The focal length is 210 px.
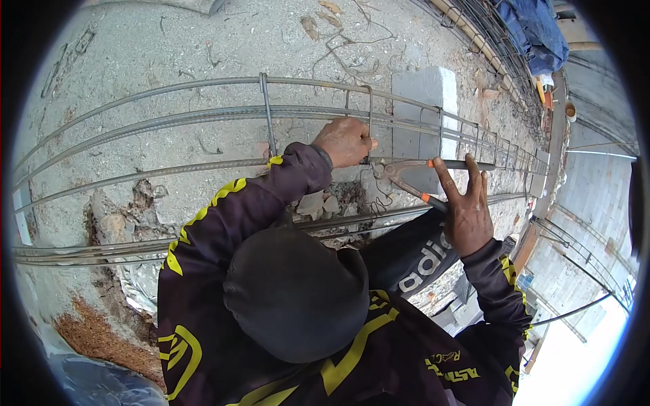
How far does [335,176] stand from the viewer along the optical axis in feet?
1.97

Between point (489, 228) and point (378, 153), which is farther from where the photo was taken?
point (378, 153)

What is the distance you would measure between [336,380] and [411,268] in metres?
0.32

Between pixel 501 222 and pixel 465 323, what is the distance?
1011mm

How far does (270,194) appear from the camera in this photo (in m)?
0.25

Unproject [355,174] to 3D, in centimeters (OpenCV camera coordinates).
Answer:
(8.4, -10.2, 62.2)

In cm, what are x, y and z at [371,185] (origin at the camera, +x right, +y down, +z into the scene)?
(14.1, -7.6, 65.8)

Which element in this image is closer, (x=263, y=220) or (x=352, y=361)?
(x=352, y=361)

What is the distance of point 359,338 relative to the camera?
0.20 meters

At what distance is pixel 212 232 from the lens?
0.739 feet

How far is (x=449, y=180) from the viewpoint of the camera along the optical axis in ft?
0.91

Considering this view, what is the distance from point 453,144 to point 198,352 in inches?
25.54

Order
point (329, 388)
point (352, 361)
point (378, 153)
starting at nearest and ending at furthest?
point (329, 388), point (352, 361), point (378, 153)

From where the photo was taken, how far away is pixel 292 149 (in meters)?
0.27

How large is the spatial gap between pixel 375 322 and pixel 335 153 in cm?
22.1

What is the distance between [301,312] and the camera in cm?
12.1

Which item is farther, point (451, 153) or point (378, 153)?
point (378, 153)

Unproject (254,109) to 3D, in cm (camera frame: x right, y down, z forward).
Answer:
(-10.2, -13.8, 25.2)

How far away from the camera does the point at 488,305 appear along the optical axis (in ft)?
0.85

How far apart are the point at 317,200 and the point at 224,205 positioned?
436mm

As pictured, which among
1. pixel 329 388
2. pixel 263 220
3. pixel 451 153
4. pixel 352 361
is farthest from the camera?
pixel 451 153

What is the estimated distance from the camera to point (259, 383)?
12.3 centimetres

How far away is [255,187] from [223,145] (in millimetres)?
257
